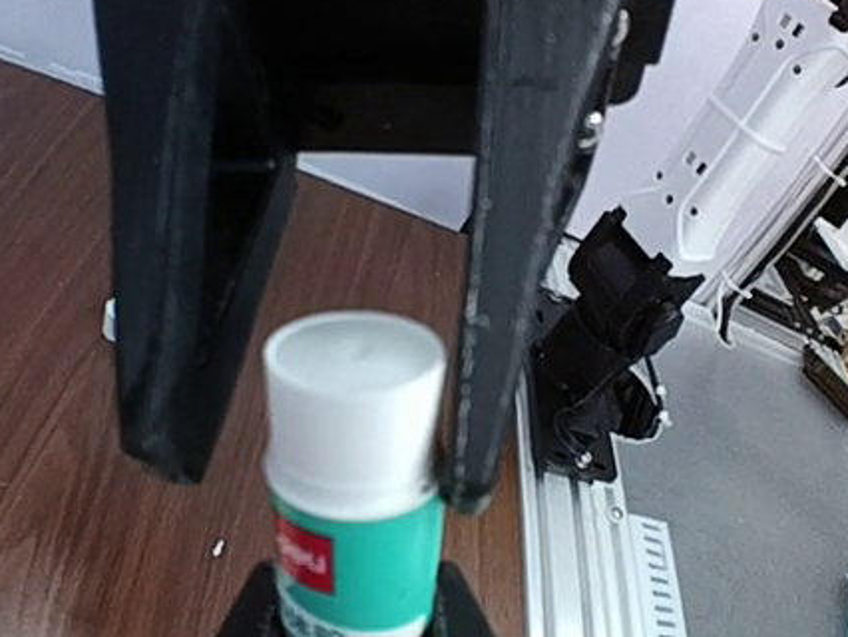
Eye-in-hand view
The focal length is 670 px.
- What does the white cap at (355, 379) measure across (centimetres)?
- 1.6 centimetres
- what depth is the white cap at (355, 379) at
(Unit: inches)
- 2.4 inches, roughly.
